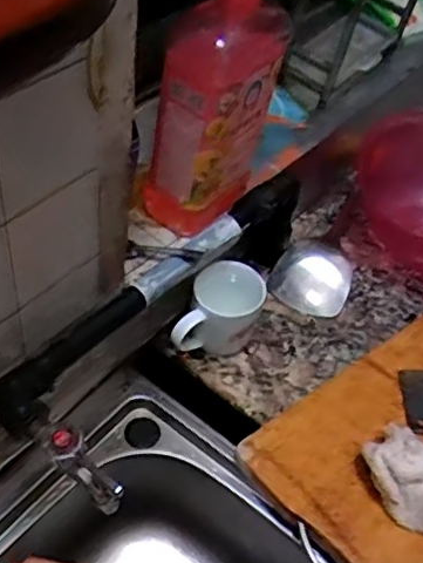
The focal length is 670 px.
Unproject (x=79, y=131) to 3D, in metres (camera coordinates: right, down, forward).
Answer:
(-0.091, -0.102, 0.461)

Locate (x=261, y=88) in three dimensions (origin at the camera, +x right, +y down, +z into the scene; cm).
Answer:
(4.5, -17.2, 61.4)

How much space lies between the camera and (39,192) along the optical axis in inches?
18.02

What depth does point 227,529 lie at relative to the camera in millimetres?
708

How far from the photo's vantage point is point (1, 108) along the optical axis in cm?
39.4

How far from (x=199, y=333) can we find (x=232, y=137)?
21.8cm

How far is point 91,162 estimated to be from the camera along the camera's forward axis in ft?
1.597

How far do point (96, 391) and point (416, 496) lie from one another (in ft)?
1.097

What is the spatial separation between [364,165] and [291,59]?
23.5 cm

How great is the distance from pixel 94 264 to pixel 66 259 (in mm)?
44

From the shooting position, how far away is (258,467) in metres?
0.637

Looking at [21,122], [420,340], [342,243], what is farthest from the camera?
[342,243]

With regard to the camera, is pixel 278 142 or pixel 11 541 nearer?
pixel 11 541

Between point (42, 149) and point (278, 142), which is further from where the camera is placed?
point (278, 142)

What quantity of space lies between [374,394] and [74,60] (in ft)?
1.499

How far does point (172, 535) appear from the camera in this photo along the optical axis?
73.9cm

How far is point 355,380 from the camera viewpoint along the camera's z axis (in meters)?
0.709

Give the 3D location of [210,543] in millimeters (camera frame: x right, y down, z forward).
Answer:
(-1, 293, 732)

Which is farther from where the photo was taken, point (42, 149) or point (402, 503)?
point (402, 503)

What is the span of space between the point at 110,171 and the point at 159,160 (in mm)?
133

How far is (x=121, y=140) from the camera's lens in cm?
50.1

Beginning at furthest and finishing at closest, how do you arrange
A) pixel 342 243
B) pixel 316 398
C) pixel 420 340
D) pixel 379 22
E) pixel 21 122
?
pixel 379 22 → pixel 342 243 → pixel 420 340 → pixel 316 398 → pixel 21 122

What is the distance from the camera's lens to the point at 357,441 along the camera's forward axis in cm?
66.2
